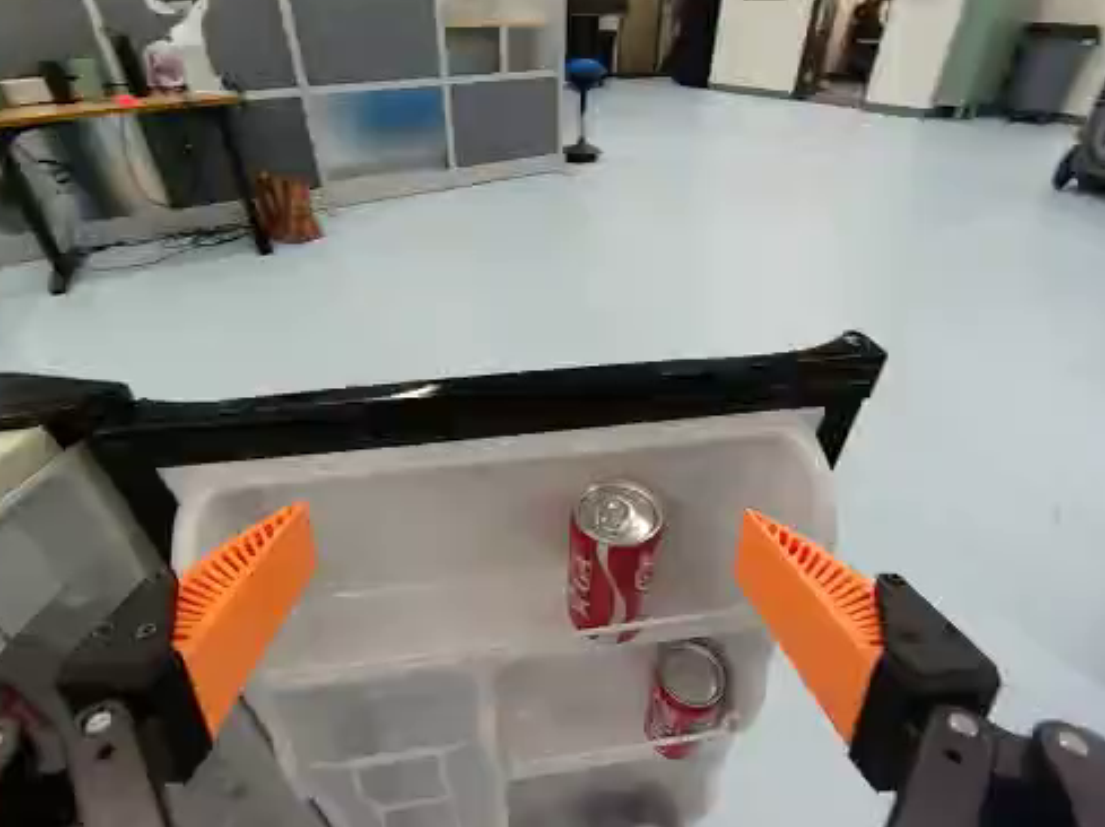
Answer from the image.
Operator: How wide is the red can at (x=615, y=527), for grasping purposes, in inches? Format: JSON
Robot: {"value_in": 1.9}
